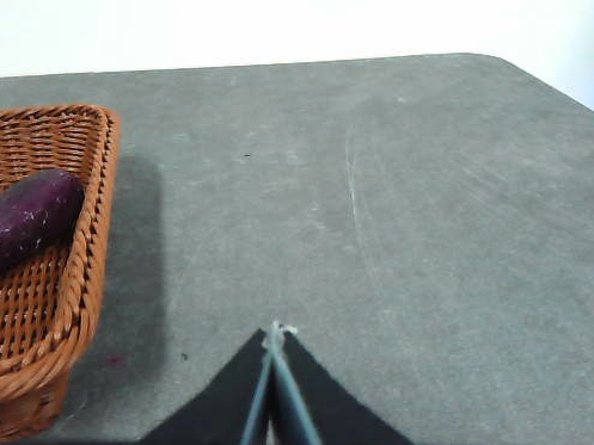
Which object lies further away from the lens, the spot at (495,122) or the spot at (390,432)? The spot at (495,122)
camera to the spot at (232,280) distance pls 33.9 cm
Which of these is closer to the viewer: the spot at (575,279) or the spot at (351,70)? The spot at (575,279)
